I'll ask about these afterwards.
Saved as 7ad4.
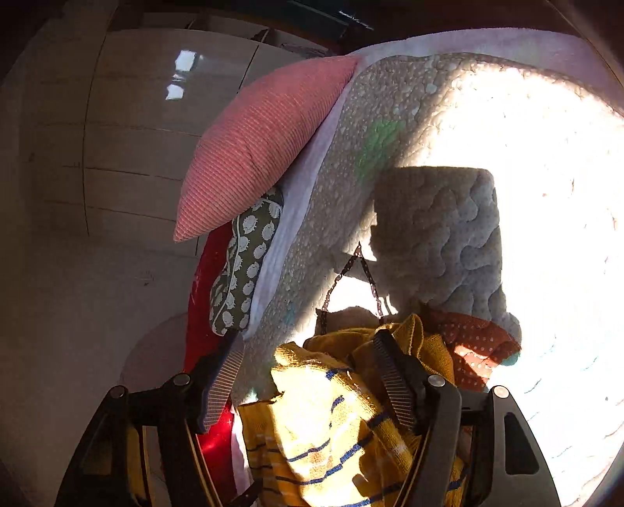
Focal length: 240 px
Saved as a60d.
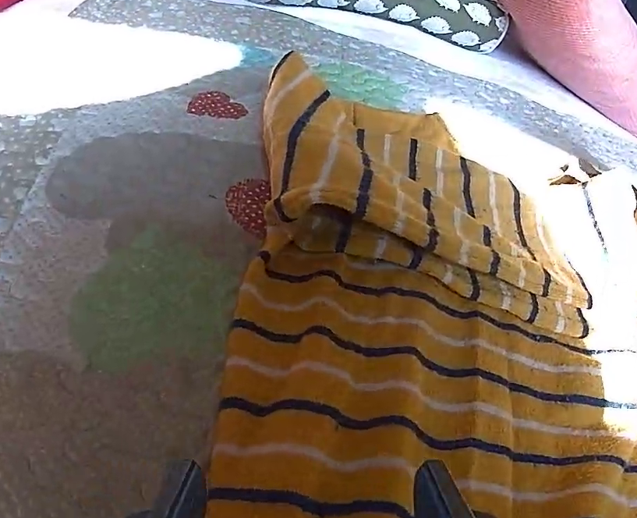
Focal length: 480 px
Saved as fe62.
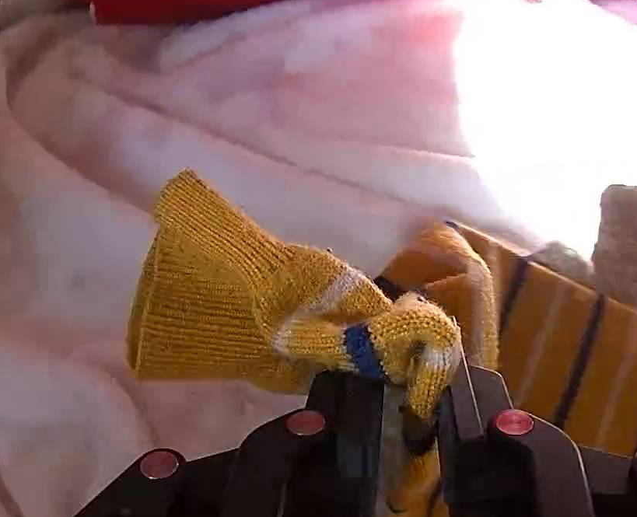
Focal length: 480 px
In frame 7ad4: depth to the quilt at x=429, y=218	144 millimeters
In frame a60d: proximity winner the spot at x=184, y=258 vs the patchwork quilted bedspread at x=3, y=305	the patchwork quilted bedspread at x=3, y=305
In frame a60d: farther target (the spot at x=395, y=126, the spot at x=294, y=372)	the spot at x=395, y=126
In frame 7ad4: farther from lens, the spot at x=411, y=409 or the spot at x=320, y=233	the spot at x=320, y=233
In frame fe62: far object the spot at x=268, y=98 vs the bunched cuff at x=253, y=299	the spot at x=268, y=98
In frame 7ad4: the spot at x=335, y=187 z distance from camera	282 millimeters
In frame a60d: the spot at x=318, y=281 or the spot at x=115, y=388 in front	the spot at x=115, y=388
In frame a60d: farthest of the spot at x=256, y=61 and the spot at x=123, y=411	the spot at x=256, y=61
